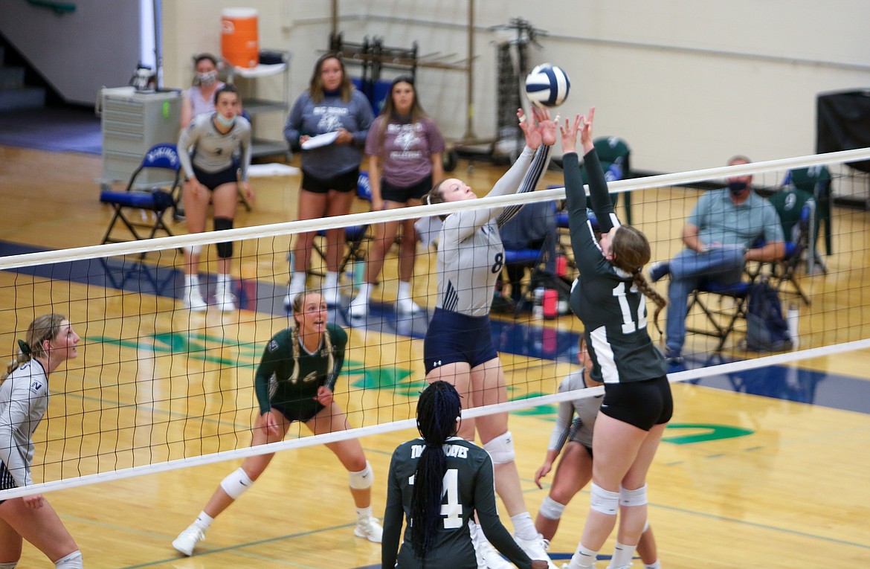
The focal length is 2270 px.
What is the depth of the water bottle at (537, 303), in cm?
1968.7
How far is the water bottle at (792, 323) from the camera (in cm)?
1814.1
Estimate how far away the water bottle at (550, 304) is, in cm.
1937.5
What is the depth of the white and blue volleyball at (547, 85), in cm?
1090.6
